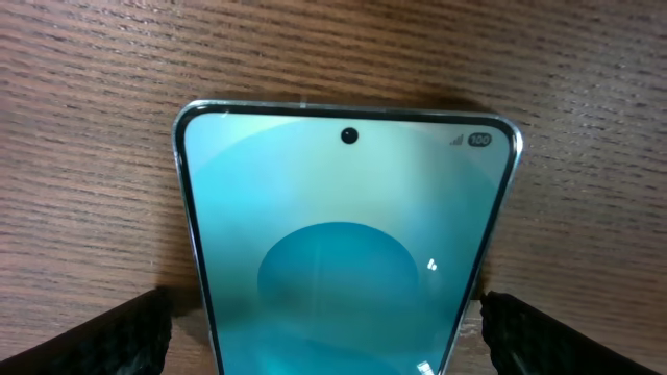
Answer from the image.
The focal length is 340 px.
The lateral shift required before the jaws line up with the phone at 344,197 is 0.3 centimeters to the right.
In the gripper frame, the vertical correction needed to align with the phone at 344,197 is 3.7 centimeters up.
